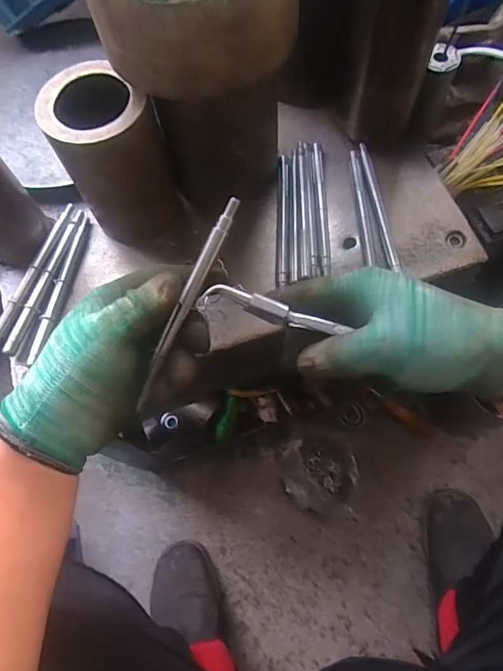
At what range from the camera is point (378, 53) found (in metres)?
0.40

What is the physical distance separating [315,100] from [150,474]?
0.64 m

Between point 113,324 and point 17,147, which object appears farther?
point 17,147

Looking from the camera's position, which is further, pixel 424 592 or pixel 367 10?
pixel 424 592

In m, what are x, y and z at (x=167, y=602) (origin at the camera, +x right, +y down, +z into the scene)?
(-0.127, 0.405, 0.679)

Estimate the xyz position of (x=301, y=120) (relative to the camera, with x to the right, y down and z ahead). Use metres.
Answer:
(0.057, -0.244, 0.509)

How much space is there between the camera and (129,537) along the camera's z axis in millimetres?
755

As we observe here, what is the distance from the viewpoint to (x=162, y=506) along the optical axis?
2.558 feet

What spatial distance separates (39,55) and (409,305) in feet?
1.85

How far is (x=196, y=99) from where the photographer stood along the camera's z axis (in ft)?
1.11

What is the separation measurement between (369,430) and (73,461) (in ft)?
1.99

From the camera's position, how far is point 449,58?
436mm

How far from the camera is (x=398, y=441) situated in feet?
2.58

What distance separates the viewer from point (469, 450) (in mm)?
794

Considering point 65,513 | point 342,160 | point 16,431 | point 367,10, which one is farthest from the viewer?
point 342,160

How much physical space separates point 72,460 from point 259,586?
1.846 ft

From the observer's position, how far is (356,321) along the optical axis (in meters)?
0.29

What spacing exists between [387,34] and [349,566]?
0.72 metres

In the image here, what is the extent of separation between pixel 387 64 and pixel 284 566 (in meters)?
0.71

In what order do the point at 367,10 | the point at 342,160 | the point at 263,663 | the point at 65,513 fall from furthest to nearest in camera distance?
the point at 263,663, the point at 342,160, the point at 367,10, the point at 65,513

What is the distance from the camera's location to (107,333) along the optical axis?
0.27 meters

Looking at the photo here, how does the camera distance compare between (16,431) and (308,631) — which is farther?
(308,631)

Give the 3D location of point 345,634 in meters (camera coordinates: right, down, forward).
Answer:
(0.145, 0.462, 0.690)
